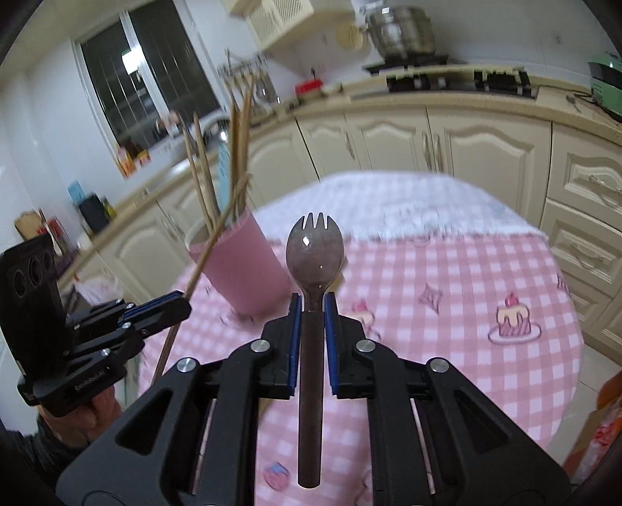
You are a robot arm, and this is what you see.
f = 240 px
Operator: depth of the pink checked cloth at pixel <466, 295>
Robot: That's 0.19 metres.
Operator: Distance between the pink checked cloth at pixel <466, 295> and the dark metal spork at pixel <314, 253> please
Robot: Roughly 0.16 metres.
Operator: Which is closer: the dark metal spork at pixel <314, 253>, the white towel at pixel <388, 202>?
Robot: The nearer one is the dark metal spork.
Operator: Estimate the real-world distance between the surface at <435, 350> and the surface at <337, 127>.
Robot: It comes to 1.05 metres.
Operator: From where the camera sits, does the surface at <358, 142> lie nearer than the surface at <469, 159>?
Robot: nope
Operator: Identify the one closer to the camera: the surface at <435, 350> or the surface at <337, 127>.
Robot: The surface at <435, 350> is closest.
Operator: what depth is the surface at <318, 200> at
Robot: Around 0.43 metres.
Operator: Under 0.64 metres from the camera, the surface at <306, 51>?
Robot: nope
